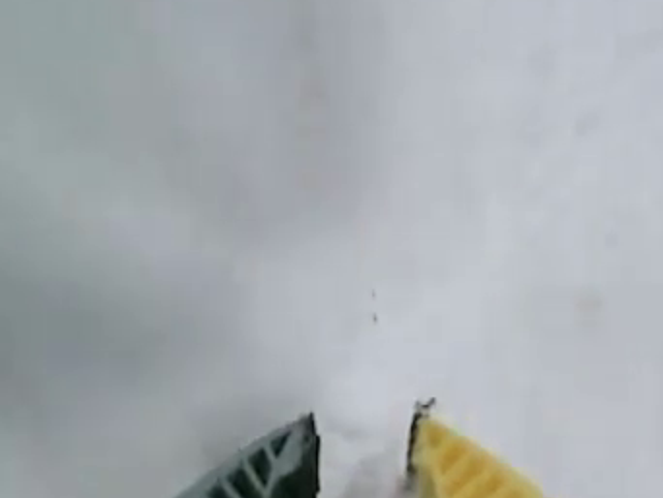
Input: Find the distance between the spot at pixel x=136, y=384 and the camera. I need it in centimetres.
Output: 16cm
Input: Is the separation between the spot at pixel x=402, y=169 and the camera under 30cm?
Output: Yes
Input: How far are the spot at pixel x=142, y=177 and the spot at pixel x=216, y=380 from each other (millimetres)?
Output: 39mm
